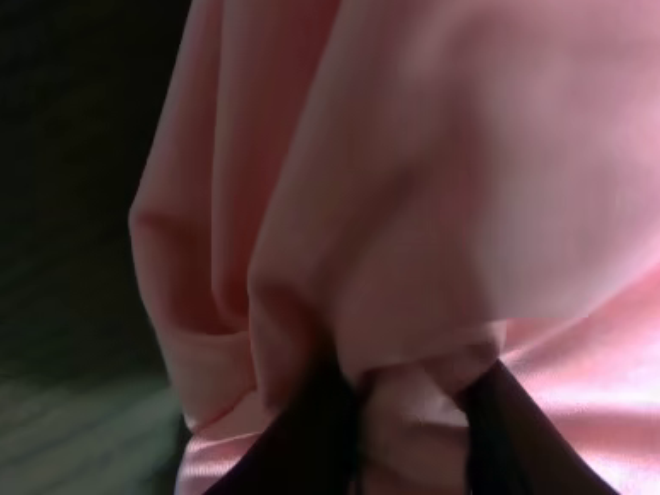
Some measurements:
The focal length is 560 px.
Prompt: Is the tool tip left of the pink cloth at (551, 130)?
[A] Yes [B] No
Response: [A]

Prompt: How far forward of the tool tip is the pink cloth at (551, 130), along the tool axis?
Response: 1.0 centimetres.

